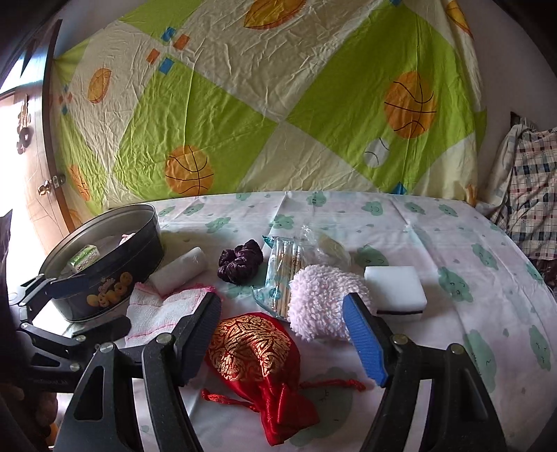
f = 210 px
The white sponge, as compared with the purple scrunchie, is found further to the right in the image.
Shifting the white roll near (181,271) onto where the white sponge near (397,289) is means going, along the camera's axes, 22.7 cm right, 0.7 cm down and 6.2 cm back.
